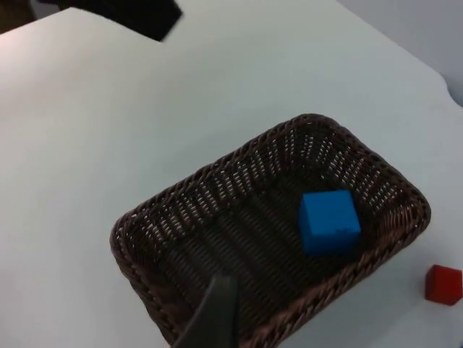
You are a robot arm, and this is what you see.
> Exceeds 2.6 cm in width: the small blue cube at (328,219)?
yes
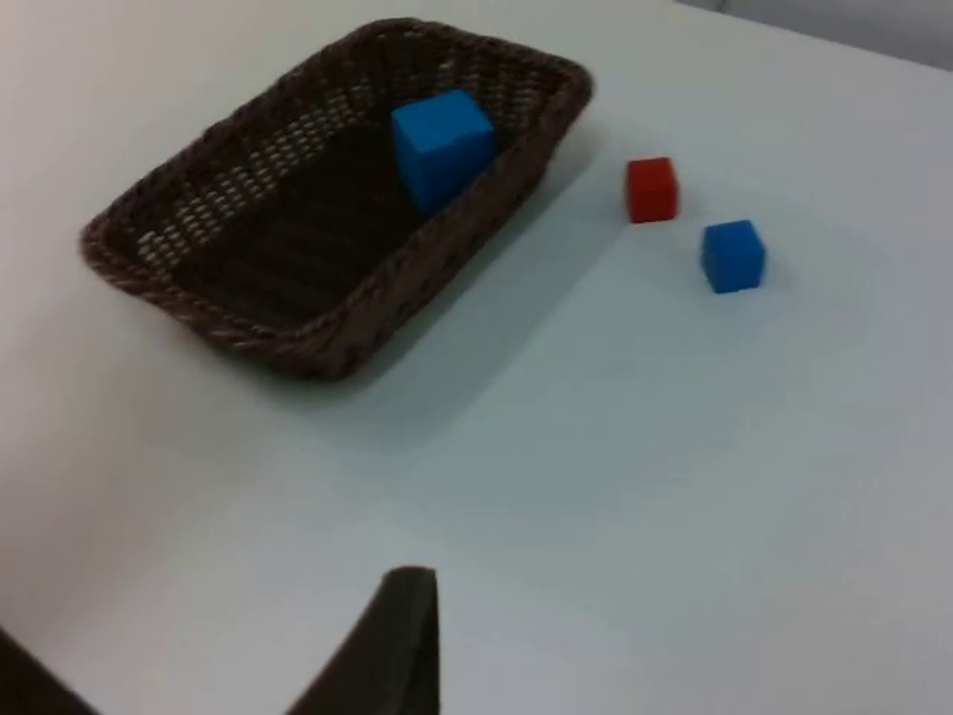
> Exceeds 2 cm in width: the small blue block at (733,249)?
yes
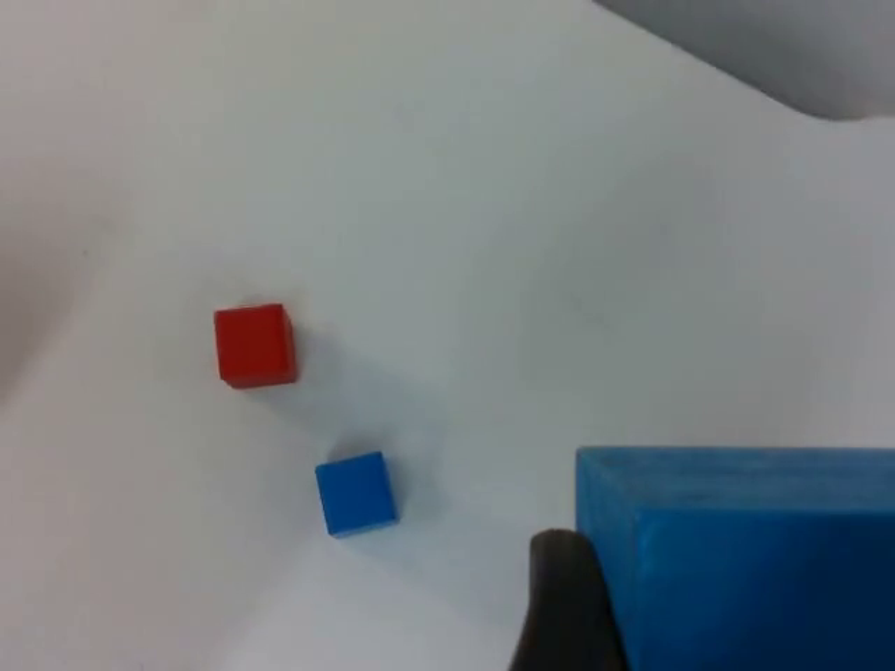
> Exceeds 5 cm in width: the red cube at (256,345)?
no
